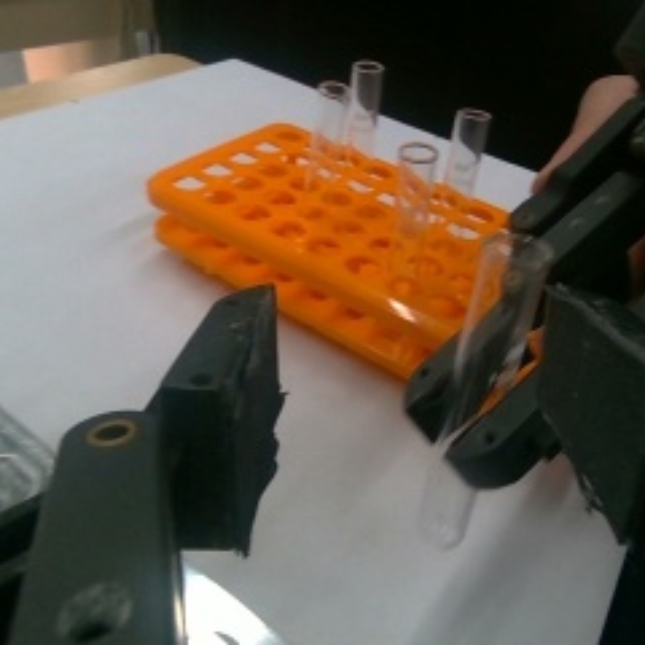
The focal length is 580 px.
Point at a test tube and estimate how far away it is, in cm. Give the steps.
Pixel: (517, 256)
Edges: (450, 382), (502, 396)
Span in the image = sqrt((502 - 450)^2 + (396 - 382)^2) = 54 px
Actual span: about 1.3 cm
Distance = focal length * actual span / span in the image = 580 * 1.3 / 54 = 14.0 cm
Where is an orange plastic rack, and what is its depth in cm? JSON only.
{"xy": [262, 224], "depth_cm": 29.1}
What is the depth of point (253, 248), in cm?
28.6
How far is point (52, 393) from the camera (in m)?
0.253
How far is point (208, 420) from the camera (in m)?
0.073
